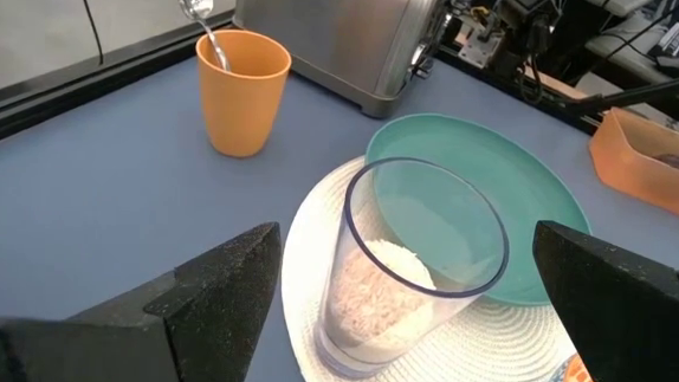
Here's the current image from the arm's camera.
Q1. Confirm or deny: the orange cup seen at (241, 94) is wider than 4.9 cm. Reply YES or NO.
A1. YES

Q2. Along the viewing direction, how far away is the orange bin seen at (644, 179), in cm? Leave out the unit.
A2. 54.0

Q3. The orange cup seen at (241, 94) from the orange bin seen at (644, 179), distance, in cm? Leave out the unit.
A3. 54.9

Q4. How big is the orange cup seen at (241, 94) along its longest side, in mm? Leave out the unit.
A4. 118

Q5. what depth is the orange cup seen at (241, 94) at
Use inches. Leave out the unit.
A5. 12.8

